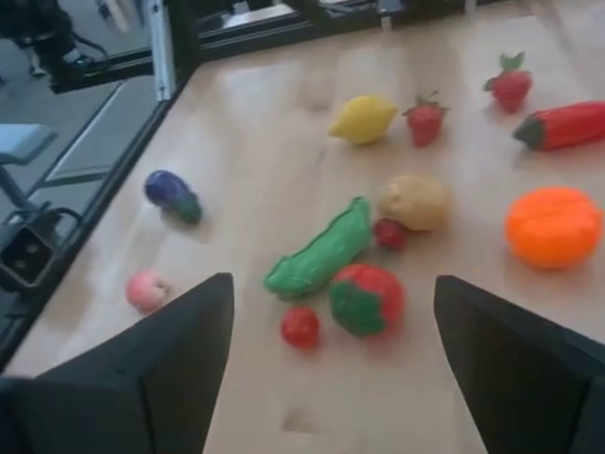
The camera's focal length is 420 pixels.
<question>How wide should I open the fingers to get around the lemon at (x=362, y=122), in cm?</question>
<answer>4.4</answer>
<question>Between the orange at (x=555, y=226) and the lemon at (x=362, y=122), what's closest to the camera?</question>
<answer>orange</answer>
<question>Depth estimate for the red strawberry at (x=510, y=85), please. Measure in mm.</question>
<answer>367</answer>
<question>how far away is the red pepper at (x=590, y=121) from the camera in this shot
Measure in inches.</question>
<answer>12.3</answer>
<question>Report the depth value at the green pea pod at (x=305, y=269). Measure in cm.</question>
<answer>28.2</answer>
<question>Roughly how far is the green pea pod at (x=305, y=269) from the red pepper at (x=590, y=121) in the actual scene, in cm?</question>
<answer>24.5</answer>
